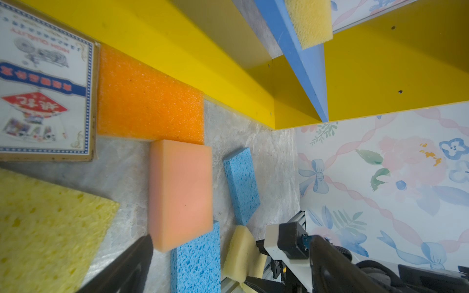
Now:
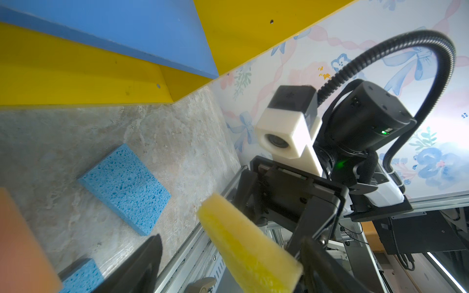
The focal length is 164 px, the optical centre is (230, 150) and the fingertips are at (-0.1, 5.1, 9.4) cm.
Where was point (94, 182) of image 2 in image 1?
[232, 166]
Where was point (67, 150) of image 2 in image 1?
[224, 137]
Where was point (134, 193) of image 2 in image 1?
[245, 188]
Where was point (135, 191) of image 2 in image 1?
[246, 186]
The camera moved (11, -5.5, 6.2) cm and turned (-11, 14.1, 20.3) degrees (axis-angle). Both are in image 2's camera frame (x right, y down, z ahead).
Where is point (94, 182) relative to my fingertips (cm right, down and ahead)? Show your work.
Match in image 1: (232, 166)
Lens distortion: small
Without the rotation = (232, 166) rotated by (11, -14.1, -20.3) degrees = (192, 140)
Disparity in x = 192 - 94 = 98 px
Pixels from centre = 192 - 230 = -38 px
Depth = (focal length × move right - pixels from centre × move ahead) / disparity = (164 × 11 - (-38) × 6.2) / 98 = (1804 - (-235.6)) / 98 = 2039.6 / 98 = 20.8 cm
Right of the camera ≈ -17.2 cm
Down from the camera ≈ 3.8 cm
From the fingertips = (right, down, depth) - fingertips = (-17.2, 3.8, 20.8) - (-0.1, 5.1, 9.4) = (-17.1, -1.3, 11.4) cm
Is that point where the fingertips would close? no
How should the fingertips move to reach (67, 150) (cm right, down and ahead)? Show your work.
Match in image 1: (224, 137)
Lens distortion: small
Without the rotation = (224, 137) rotated by (11, -14.1, -20.3) degrees = (172, 114)
Disparity in x = 172 - 67 = 105 px
Pixels from centre = 172 - 230 = -58 px
Depth = (focal length × move right - pixels from centre × move ahead) / disparity = (164 × 11 - (-58) × 6.2) / 105 = (1804 - (-359.6)) / 105 = 2163.6 / 105 = 20.6 cm
Right of the camera = (x - centre x) × depth / focal length = (67 - 230) × 20.6 / 164 = -20.5 cm
Down from the camera = (y - centre y) × depth / focal length = (150 - 150) × 20.6 / 164 = 0.0 cm
From the fingertips = (right, down, depth) - fingertips = (-20.5, 0.0, 20.6) - (-0.1, 5.1, 9.4) = (-20.4, -5.1, 11.2) cm
Is that point where the fingertips would close? no
